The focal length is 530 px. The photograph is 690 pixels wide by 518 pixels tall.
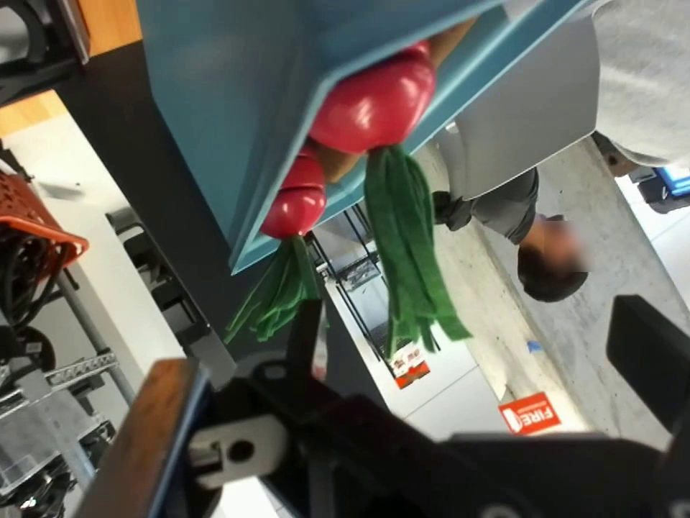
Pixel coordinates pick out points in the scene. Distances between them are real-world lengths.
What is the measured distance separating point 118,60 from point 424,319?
0.993 ft

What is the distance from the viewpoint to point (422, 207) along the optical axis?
0.167 meters

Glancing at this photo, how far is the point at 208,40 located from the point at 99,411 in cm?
124.8

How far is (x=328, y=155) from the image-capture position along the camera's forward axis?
31.2 centimetres

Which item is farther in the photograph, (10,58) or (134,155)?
(134,155)

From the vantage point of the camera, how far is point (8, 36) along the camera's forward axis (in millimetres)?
276

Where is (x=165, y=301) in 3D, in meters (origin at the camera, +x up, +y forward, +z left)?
(-0.223, 2.868, 0.944)

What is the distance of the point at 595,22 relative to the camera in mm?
761

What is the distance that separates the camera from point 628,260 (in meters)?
2.161

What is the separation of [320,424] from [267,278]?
0.681ft

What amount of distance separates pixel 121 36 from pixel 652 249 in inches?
93.03

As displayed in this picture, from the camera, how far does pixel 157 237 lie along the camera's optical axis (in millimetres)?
358

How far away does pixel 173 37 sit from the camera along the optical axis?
21.4 centimetres

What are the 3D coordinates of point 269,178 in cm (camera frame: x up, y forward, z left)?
(2.4, 15.8, 2.2)

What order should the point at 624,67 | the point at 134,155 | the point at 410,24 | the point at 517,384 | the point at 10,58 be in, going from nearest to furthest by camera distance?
the point at 410,24 < the point at 10,58 < the point at 134,155 < the point at 624,67 < the point at 517,384

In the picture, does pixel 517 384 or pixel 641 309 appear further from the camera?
pixel 517 384

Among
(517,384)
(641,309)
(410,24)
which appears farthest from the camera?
(517,384)

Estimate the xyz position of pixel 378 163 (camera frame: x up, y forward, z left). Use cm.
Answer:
(3.1, 16.8, -1.1)

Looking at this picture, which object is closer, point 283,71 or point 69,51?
point 283,71

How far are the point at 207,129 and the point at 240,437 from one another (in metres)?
0.169

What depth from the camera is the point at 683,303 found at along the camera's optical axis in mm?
2221

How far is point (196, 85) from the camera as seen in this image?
8.50 inches

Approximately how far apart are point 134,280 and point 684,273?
479.8cm
